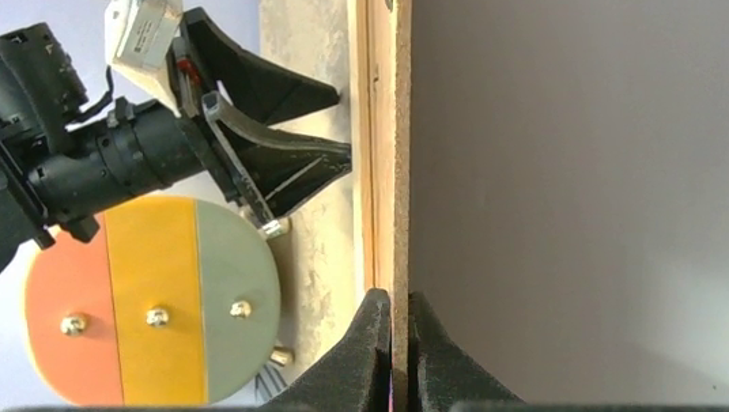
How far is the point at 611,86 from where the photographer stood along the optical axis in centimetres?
21.8

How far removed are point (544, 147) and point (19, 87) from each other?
12.04 inches

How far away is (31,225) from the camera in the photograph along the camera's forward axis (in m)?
0.386

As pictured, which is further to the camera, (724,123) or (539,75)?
(539,75)

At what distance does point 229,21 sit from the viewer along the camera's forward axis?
713mm

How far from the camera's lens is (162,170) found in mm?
396

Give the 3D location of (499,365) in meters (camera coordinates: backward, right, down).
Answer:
(-0.288, 0.068, 0.080)

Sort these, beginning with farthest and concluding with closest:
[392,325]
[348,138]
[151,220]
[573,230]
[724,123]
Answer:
[151,220]
[348,138]
[573,230]
[724,123]
[392,325]

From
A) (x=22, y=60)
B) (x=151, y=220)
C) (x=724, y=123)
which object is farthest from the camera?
(x=151, y=220)

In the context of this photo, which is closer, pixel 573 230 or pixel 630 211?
pixel 630 211

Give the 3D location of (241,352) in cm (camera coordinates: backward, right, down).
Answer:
(-61.2, -12.6, 15.2)

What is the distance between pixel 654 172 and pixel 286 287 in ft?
1.647

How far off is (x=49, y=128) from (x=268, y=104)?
149 mm

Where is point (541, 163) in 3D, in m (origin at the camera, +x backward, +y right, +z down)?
(-0.255, 0.078, -0.018)

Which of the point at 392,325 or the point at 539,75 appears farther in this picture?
the point at 539,75

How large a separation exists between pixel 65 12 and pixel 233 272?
0.331m

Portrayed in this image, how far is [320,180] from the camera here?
1.351 ft

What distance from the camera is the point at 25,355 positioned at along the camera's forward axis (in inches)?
27.42

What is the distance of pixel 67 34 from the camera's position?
2.153ft

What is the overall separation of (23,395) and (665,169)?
752 millimetres

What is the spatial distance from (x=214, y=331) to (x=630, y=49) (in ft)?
1.622

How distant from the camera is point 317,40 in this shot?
514 millimetres

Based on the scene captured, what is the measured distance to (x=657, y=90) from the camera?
199mm
